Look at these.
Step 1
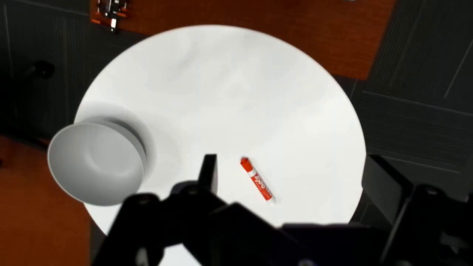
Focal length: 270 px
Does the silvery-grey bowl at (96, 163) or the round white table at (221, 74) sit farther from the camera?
That's the silvery-grey bowl.
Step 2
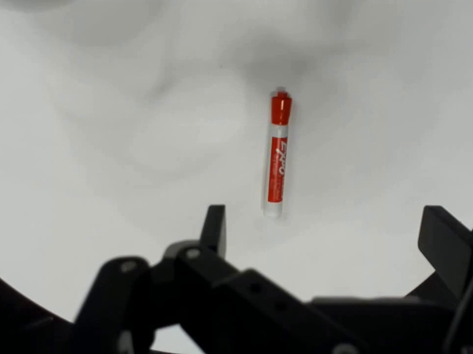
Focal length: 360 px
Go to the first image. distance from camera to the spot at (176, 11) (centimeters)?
Somewhere near 109 centimeters.
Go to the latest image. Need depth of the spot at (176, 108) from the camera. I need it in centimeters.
About 34 centimeters from the camera.
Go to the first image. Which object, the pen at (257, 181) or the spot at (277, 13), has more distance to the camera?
The spot at (277, 13).
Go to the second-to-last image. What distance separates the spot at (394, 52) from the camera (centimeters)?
114 centimeters from the camera.
